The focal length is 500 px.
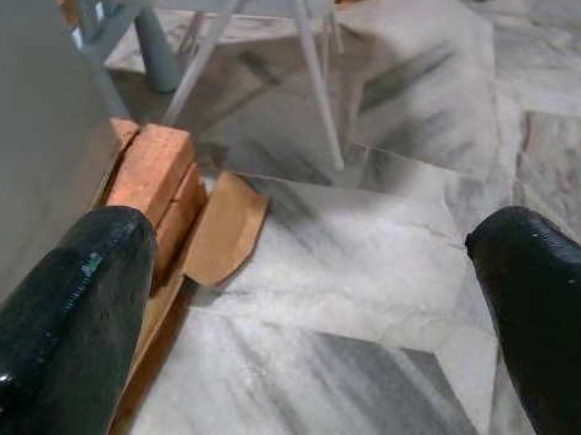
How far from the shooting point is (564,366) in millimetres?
74

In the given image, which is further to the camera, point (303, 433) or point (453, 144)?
point (453, 144)

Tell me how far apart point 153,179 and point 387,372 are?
0.498 meters

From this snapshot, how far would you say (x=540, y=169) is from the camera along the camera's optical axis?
105.5cm

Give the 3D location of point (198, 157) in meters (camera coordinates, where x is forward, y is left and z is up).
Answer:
(1.086, 0.204, 0.132)

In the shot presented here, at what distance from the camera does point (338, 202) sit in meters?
1.008

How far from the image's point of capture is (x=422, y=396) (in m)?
0.802

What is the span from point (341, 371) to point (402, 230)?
301 millimetres

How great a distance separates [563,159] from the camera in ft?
3.521

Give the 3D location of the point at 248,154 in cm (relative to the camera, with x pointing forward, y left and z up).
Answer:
(109.0, 9.4, 14.0)

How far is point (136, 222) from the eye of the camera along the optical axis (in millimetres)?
93

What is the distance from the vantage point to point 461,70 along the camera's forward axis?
1246 mm

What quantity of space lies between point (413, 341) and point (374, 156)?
0.413 metres

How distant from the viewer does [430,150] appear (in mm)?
1088

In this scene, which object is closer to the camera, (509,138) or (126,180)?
(126,180)

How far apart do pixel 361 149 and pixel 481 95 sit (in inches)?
13.66
